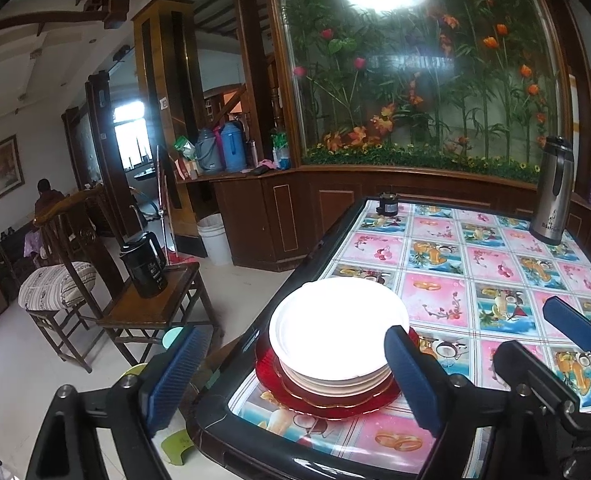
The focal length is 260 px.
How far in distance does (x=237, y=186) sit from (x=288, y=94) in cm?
70.0

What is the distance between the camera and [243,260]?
1987 mm

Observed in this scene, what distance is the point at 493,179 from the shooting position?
3.630 ft

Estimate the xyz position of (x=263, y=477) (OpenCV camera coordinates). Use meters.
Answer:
(-0.034, 0.250, 0.183)

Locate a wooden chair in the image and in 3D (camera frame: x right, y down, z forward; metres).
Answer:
(149,308), at (-0.579, 0.266, 0.875)

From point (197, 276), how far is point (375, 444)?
112.1 cm

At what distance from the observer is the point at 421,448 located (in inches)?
7.00

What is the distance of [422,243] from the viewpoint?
0.564 m

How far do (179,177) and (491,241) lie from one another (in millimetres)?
2079

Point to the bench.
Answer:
[504,267]

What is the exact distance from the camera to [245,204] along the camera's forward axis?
5.681ft

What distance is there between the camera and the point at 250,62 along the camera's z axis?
54.49 inches

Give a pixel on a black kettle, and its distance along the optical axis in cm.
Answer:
(144, 264), 91.9 cm

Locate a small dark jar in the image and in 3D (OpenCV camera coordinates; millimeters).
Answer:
[389, 204], at (273, -106, 713)

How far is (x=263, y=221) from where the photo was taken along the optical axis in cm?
173.3

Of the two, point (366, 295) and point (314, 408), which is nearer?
point (314, 408)

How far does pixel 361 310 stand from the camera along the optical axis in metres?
0.277

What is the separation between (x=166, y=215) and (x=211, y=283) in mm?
945

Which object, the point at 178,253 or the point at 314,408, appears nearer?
the point at 314,408

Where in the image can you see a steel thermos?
(552, 192)

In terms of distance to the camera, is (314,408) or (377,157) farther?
(377,157)

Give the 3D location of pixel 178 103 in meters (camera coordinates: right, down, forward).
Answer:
(-0.970, -1.168, 1.776)
